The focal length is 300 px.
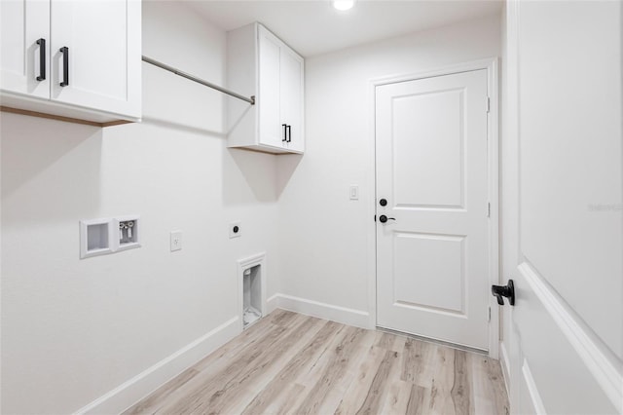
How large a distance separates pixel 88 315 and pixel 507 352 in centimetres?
237

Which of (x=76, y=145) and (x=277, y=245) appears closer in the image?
(x=76, y=145)

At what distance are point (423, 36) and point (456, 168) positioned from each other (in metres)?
1.06

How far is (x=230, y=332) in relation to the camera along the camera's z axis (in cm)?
232

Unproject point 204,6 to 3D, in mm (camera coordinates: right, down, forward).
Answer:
(-710, -1339, 1971)

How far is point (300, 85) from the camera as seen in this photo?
2.68 meters

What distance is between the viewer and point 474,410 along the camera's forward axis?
5.26ft

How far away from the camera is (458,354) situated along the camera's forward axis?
2148 mm

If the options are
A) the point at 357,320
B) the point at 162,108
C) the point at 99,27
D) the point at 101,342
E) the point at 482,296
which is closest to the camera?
the point at 99,27

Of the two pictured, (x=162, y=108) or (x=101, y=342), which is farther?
(x=162, y=108)

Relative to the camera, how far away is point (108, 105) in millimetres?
1244

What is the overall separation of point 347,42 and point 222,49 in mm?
1009

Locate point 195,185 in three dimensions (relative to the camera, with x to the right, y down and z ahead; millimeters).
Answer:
(-802, -151, 2039)

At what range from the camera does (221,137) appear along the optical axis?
2242mm

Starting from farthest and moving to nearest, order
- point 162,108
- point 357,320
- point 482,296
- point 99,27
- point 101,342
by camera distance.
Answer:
1. point 357,320
2. point 482,296
3. point 162,108
4. point 101,342
5. point 99,27

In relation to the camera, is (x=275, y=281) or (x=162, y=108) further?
(x=275, y=281)

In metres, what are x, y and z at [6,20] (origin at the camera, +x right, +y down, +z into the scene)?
(-0.99, -0.60, 0.96)

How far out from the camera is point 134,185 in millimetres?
1667

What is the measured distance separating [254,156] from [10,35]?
5.55 ft

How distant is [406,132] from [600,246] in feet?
7.22

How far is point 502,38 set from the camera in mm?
1995

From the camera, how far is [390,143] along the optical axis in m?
2.41

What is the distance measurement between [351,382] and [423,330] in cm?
83
